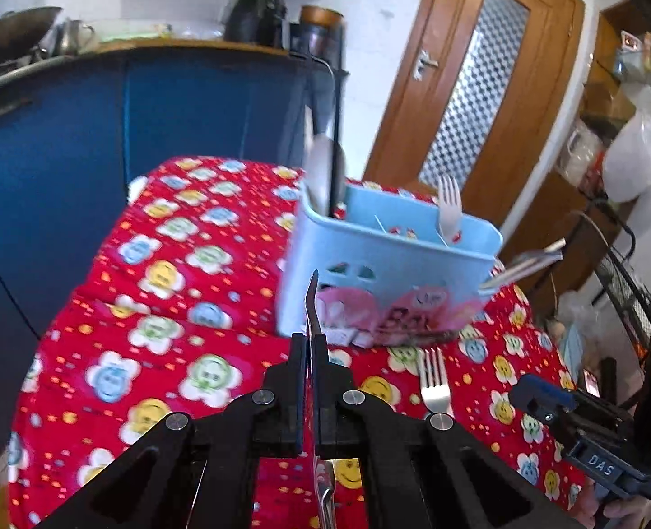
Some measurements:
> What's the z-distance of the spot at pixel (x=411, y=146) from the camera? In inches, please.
Close to 54.2 inches.
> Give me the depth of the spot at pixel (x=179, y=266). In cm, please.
23.1 centimetres, roughly.
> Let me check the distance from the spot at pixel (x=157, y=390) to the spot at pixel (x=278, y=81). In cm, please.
roughly 103.5 centimetres
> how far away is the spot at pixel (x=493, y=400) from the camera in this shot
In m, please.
Estimated at 0.208 metres.
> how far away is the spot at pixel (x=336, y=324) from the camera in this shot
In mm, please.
The spot at pixel (x=336, y=324) sits about 203 millimetres away.
